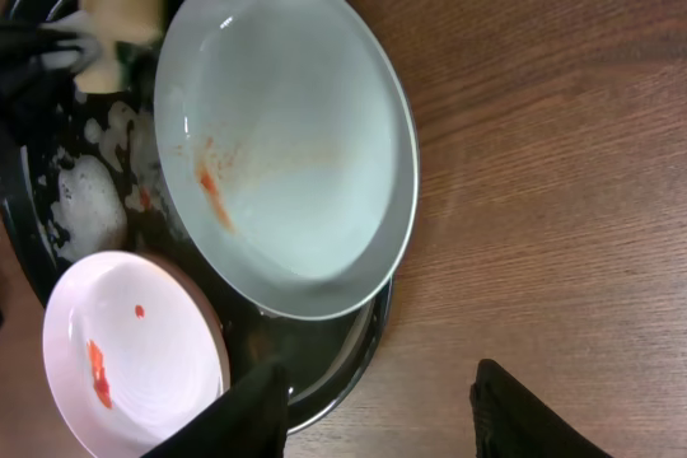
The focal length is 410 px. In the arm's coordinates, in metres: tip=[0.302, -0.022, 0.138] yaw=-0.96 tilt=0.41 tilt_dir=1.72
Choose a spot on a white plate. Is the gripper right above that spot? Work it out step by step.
White plate: at (286, 132)
Spot straight below the gripper: (475, 229)
Error right in the picture: about -0.115 m
Error up in the picture: about 0.051 m
Picture right, in the arm's axes = (cos(yaw), sin(yaw)) = (cos(-0.96), sin(-0.96)) = (0.574, -0.819)
Picture up, in the arm's axes = (-sin(yaw), cos(yaw)) = (0.819, 0.574)
Move = error right * picture right + error up * picture up = -0.115 * (0.574, -0.819) + 0.051 * (0.819, 0.574) = (-0.024, 0.123) m
New position = tip + move = (0.302, -0.022) + (-0.024, 0.123) = (0.278, 0.101) m
Length of the move = sqrt((-0.024)^2 + 0.123^2) = 0.125 m
Lined up (within 0.02 m)? 0.125 >= 0.02, so no
